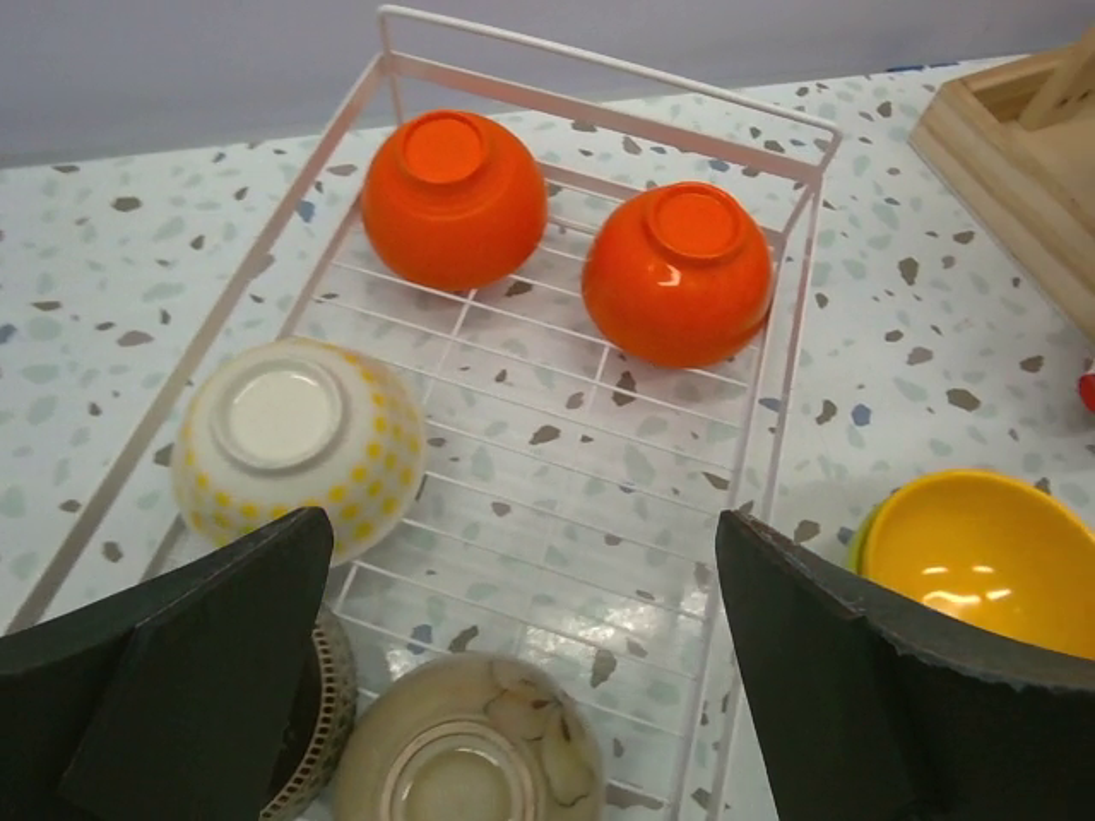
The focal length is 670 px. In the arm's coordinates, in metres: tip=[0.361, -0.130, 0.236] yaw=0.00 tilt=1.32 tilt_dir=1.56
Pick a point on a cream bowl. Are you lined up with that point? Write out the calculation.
Cream bowl: pixel (301, 423)
Where the gripper would land if it went straight down: (524, 660)
Offset right in the image ≈ -0.095 m
Offset up in the image ≈ 0.081 m
Image right, in the arm's axes = (cos(yaw), sin(yaw)) = (cos(0.00), sin(0.00)) = (1.000, 0.000)
Image up, in the arm's axes = (-sin(yaw), cos(yaw)) = (0.000, 1.000)
Move = offset right · image right + offset up · image up = -0.095 · (1.000, 0.000) + 0.081 · (0.000, 1.000) = (-0.095, 0.081) m
Target = tip + move = (0.361, -0.130) + (-0.095, 0.081) = (0.266, -0.049) m
Length of the move = √((-0.095)² + 0.081²) = 0.125 m
Lined up (within 0.02 m)? 0.125 ≥ 0.02, so no
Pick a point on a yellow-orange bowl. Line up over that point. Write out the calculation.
Yellow-orange bowl: pixel (979, 546)
Where the gripper would land if it went straight down: (524, 660)
Offset right in the image ≈ 0.229 m
Offset up in the image ≈ 0.048 m
Image right, in the arm's axes = (cos(yaw), sin(yaw)) = (cos(0.00), sin(0.00)) = (1.000, 0.000)
Image up, in the arm's axes = (-sin(yaw), cos(yaw)) = (0.000, 1.000)
Move = offset right · image right + offset up · image up = 0.229 · (1.000, 0.000) + 0.048 · (0.000, 1.000) = (0.229, 0.048) m
Target = tip + move = (0.361, -0.130) + (0.229, 0.048) = (0.590, -0.082) m
Length of the move = √(0.229² + 0.048²) = 0.234 m
Lined up before the move (within 0.02 m)? 0.234 ≥ 0.02, so no
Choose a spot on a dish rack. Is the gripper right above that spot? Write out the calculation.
Dish rack: pixel (553, 546)
Where the gripper would land if it went straight down: (524, 660)
Offset right in the image ≈ 0.015 m
Offset up in the image ≈ 0.060 m
Image right, in the arm's axes = (cos(yaw), sin(yaw)) = (cos(0.00), sin(0.00)) = (1.000, 0.000)
Image up, in the arm's axes = (-sin(yaw), cos(yaw)) = (0.000, 1.000)
Move = offset right · image right + offset up · image up = 0.015 · (1.000, 0.000) + 0.060 · (0.000, 1.000) = (0.015, 0.060) m
Target = tip + move = (0.361, -0.130) + (0.015, 0.060) = (0.376, -0.070) m
Length of the move = √(0.015² + 0.060²) = 0.062 m
Lined up (within 0.02 m)? 0.062 ≥ 0.02, so no
